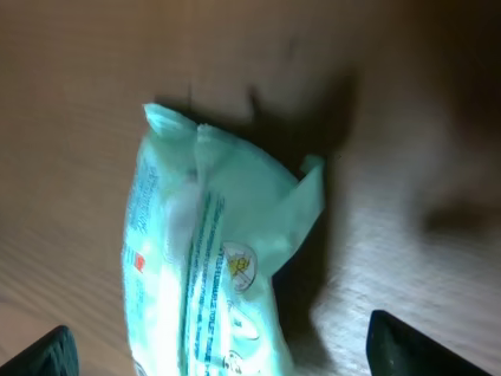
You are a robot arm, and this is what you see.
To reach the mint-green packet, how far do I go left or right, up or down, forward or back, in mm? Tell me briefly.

Shift 3 mm to the right, 29 mm up and 19 mm forward.

